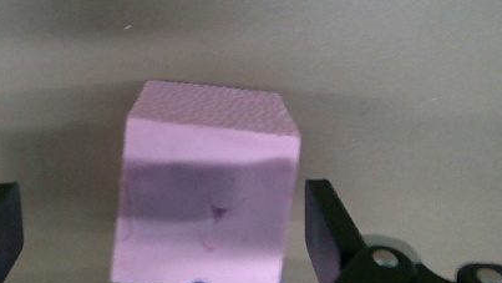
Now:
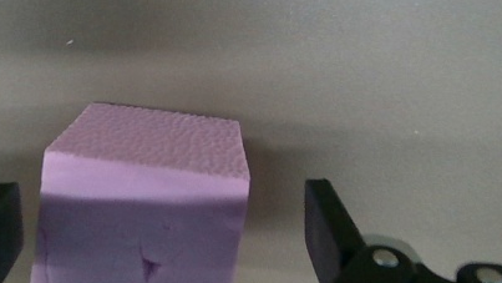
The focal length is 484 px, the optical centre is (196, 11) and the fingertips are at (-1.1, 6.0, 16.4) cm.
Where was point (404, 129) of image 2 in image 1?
[423, 96]
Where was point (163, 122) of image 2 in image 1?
[215, 95]
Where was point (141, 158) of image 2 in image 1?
[207, 122]
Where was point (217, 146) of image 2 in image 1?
[266, 112]
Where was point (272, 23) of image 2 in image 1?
[305, 6]
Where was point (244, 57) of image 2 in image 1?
[281, 37]
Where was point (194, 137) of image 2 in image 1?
[245, 106]
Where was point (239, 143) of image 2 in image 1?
[284, 110]
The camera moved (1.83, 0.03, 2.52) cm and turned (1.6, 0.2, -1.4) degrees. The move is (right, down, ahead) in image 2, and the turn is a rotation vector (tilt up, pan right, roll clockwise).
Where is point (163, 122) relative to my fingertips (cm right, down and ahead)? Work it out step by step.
Match in image 1: (215, 95)
Lens distortion: small
Corrected for the turn = (215, 95) rotated by (-1.6, -0.2, 1.4) degrees = (211, 109)
Disparity in x = 211 - 163 = 48 px
Pixels from centre = 211 - 196 = 15 px
Depth = (focal length * move right - pixels from centre * move ahead) / disparity = (484 * 1.83 - 15 * 2.52) / 48 = (885.72 - 37.8) / 48 = 847.92 / 48 = 17.7 cm
Right of the camera = (x - centre x) * depth / focal length = (163 - 196) * 17.7 / 484 = -1.2 cm
Down from the camera = (y - centre y) * depth / focal length = (122 - 11) * 17.7 / 484 = 4.1 cm
From the fingertips = (right, down, depth) - fingertips = (-1.2, 4.1, 17.7) - (-1.1, 6.0, 16.4) = (-0.1, -1.9, 1.3) cm
Would the fingertips close on that exact spot? no
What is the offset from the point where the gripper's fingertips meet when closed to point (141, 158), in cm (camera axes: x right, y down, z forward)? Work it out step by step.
Match in image 1: (207, 122)
Lens distortion: small
Corrected for the turn = (207, 122) rotated by (-1.6, -0.2, 1.4) degrees = (202, 137)
Disparity in x = 202 - 141 = 61 px
Pixels from centre = 202 - 196 = 6 px
Depth = (focal length * move right - pixels from centre * move ahead) / disparity = (484 * 1.83 - 6 * 2.52) / 61 = (885.72 - 15.12) / 61 = 870.6 / 61 = 14.3 cm
Right of the camera = (x - centre x) * depth / focal length = (141 - 196) * 14.3 / 484 = -1.6 cm
Down from the camera = (y - centre y) * depth / focal length = (158 - 11) * 14.3 / 484 = 4.3 cm
From the fingertips = (right, down, depth) - fingertips = (-1.6, 4.3, 14.3) - (-1.1, 6.0, 16.4) = (-0.5, -1.7, -2.1) cm
Would the fingertips close on that exact spot? no
